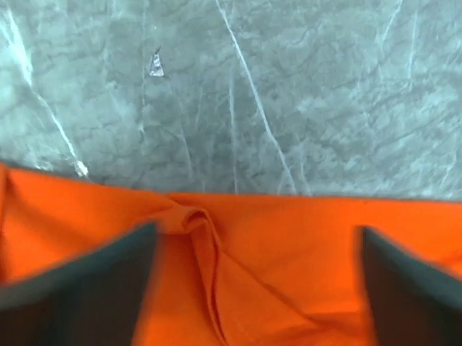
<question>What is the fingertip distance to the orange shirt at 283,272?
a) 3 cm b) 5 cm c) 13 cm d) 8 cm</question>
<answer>d) 8 cm</answer>
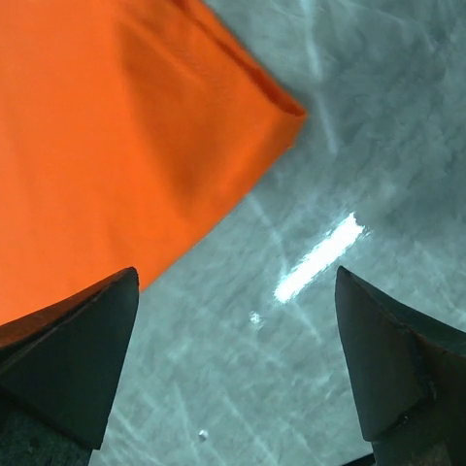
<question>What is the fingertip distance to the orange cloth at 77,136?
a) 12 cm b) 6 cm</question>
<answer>a) 12 cm</answer>
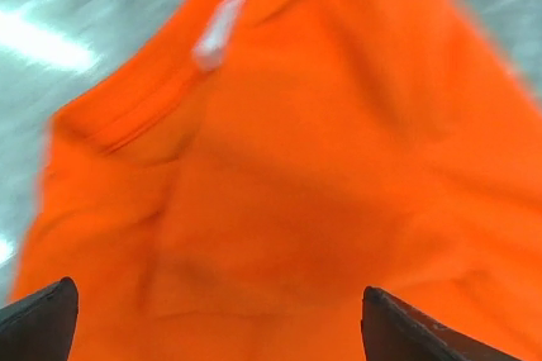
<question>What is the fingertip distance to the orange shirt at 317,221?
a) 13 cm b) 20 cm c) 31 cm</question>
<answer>a) 13 cm</answer>
